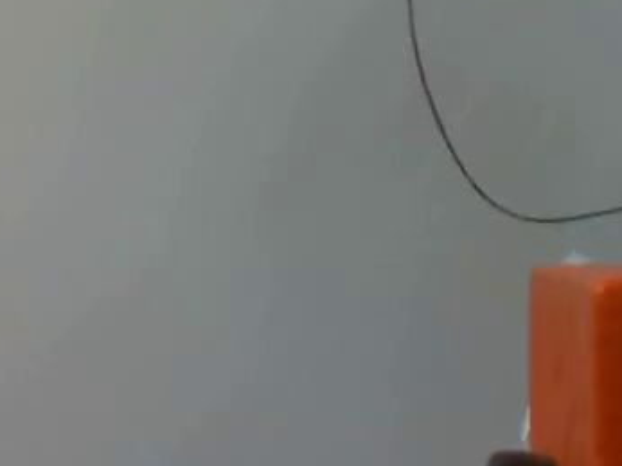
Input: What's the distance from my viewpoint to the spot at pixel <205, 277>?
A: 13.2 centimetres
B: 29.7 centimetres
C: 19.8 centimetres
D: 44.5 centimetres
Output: B
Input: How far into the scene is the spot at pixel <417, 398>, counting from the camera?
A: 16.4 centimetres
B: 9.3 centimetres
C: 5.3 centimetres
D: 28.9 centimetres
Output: D
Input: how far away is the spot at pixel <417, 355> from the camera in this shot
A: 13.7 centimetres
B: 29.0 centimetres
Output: B
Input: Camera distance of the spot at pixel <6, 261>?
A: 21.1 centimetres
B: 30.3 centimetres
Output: B
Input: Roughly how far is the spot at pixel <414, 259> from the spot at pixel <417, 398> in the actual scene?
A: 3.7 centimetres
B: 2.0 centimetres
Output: A
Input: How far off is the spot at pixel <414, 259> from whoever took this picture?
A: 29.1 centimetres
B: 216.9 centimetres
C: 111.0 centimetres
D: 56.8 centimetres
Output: A
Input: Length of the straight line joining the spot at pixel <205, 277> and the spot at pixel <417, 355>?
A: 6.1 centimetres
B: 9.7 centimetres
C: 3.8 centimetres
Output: A
